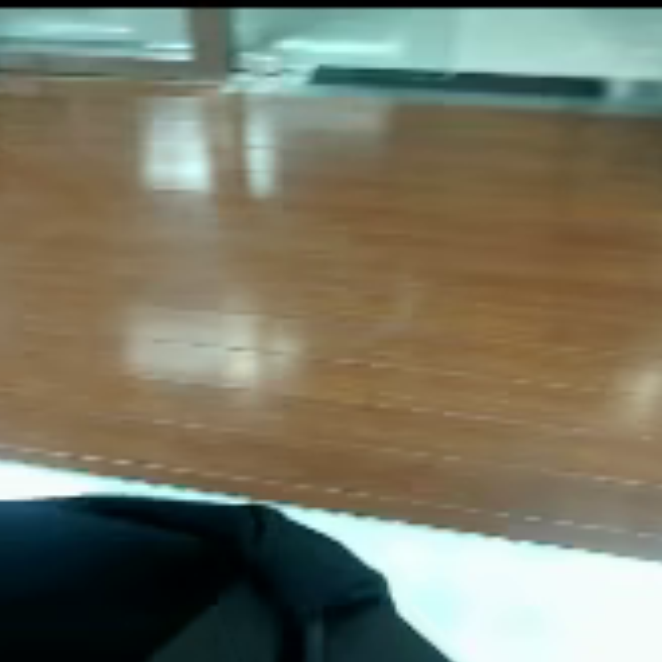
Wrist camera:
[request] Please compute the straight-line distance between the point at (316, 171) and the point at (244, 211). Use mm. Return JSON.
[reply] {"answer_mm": 132}
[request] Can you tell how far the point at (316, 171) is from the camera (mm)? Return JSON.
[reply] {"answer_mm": 1315}
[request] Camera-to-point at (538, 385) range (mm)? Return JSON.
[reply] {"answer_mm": 1010}
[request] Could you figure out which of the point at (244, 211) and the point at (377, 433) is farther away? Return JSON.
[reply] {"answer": "point at (244, 211)"}
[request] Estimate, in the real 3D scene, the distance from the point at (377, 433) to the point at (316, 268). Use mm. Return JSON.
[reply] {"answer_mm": 275}
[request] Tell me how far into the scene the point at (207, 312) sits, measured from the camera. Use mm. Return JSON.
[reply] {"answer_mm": 1105}
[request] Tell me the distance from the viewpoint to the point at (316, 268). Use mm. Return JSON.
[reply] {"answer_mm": 1160}
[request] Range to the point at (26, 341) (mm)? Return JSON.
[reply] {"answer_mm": 1078}
